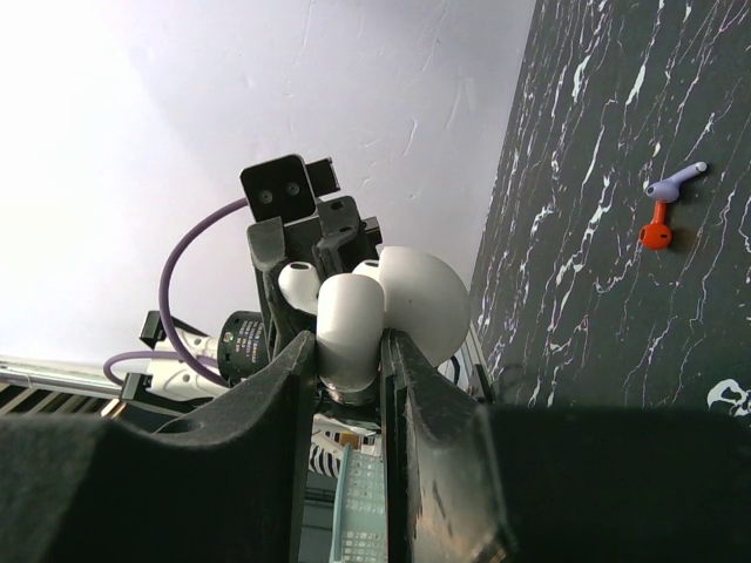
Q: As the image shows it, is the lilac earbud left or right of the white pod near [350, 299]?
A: right
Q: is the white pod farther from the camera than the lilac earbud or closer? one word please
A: closer
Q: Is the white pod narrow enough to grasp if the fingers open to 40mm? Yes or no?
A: Yes
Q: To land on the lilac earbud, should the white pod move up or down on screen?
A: up
